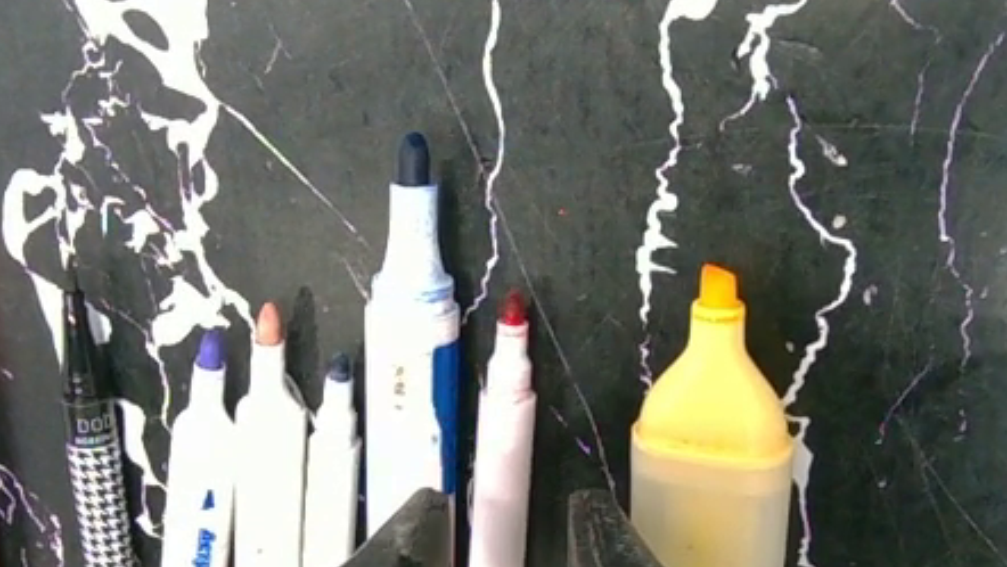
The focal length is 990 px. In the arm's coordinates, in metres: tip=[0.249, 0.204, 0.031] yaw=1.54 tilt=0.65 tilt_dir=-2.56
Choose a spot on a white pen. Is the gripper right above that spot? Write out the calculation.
White pen: at (504, 408)
Spot straight below the gripper: (547, 470)
Offset right in the picture ≈ -0.006 m
Offset up in the picture ≈ 0.011 m
Picture right, in the arm's axes = (cos(yaw), sin(yaw)) = (cos(1.54), sin(1.54)) = (0.031, 1.000)
Picture up, in the arm's axes = (-sin(yaw), cos(yaw)) = (-1.000, 0.031)
Move = offset right × picture right + offset up × picture up = -0.006 × (0.031, 1.000) + 0.011 × (-1.000, 0.031) = (-0.011, -0.006) m
New position = tip + move = (0.249, 0.204) + (-0.011, -0.006) = (0.238, 0.198) m
Length of the move = √((-0.011)² + (-0.006)²) = 0.013 m
Lined up (within 0.02 m)? 0.013 < 0.02, so yes
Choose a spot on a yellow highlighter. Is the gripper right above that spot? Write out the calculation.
Yellow highlighter: at (707, 436)
Spot straight below the gripper: (547, 470)
Offset right in the picture ≈ 0.029 m
Offset up in the picture ≈ 0.014 m
Picture right, in the arm's axes = (cos(yaw), sin(yaw)) = (cos(1.54), sin(1.54)) = (0.031, 1.000)
Picture up, in the arm's axes = (-sin(yaw), cos(yaw)) = (-1.000, 0.031)
Move = offset right × picture right + offset up × picture up = 0.029 × (0.031, 1.000) + 0.014 × (-1.000, 0.031) = (-0.013, 0.029) m
New position = tip + move = (0.249, 0.204) + (-0.013, 0.029) = (0.236, 0.233) m
Length of the move = √((-0.013)² + 0.029²) = 0.032 m
Lined up (within 0.02 m)? 0.032 ≥ 0.02, so no
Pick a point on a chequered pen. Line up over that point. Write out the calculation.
Chequered pen: at (96, 424)
Spot straight below the gripper: (547, 470)
Offset right in the picture ≈ -0.095 m
Offset up in the picture ≈ -0.005 m (measured in the arm's xy plane; from this camera angle, the point appears above the landing spot)
Picture right, in the arm's axes = (cos(yaw), sin(yaw)) = (cos(1.54), sin(1.54)) = (0.031, 1.000)
Picture up, in the arm's axes = (-sin(yaw), cos(yaw)) = (-1.000, 0.031)
Move = offset right × picture right + offset up × picture up = -0.095 × (0.031, 1.000) + (-0.005) × (-1.000, 0.031) = (0.002, -0.095) m
New position = tip + move = (0.249, 0.204) + (0.002, -0.095) = (0.251, 0.109) m
Length of the move = √(0.002² + (-0.095)²) = 0.095 m
Lined up already (within 0.02 m)? 0.095 ≥ 0.02, so no
